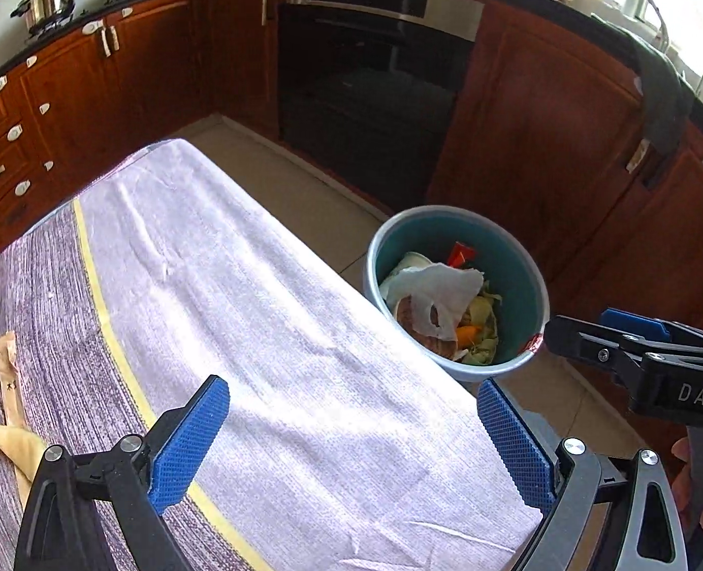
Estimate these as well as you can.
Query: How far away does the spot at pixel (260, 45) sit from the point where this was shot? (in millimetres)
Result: about 768mm
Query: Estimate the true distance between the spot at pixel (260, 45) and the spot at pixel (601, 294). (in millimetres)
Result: about 1181mm
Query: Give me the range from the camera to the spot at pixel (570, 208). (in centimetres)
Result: about 48.1cm
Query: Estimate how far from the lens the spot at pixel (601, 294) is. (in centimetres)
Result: about 51.6cm
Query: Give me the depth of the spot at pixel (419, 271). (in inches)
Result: about 14.5in
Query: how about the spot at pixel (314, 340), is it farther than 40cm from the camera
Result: no
